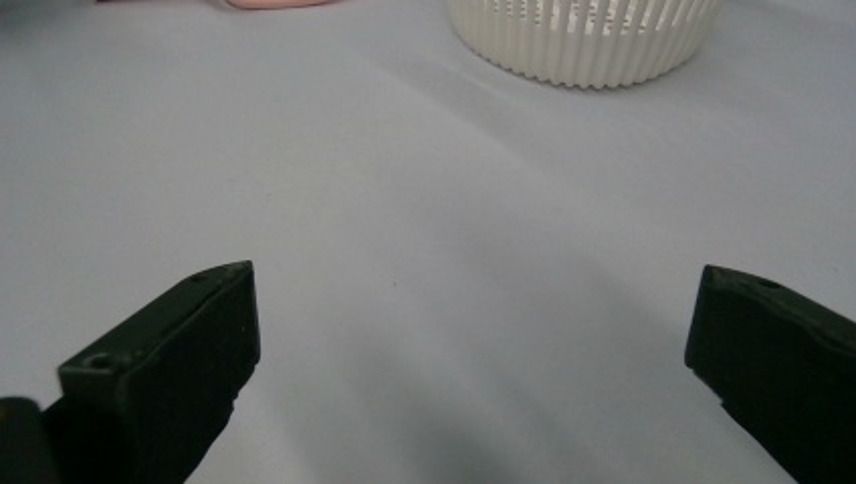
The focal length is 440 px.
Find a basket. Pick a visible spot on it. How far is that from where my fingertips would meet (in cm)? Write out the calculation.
Where the fingertips would meet: pixel (461, 267), depth: about 11.2 cm
Basket: pixel (572, 43), depth: about 20.6 cm
Forward = object depth - fingertip depth = 20.6 - 11.2 = 9.4 cm
Right of the fingertips: about 6.0 cm
Down from the fingertips: about -10.0 cm
Total distance = sqrt(forward^2 + right^2 + down^2) = sqrt(9.4^2 + 6.0^2 + (-10.0)^2) = 15.0 cm
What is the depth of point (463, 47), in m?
0.26
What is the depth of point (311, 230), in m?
0.19
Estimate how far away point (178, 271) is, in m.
0.18
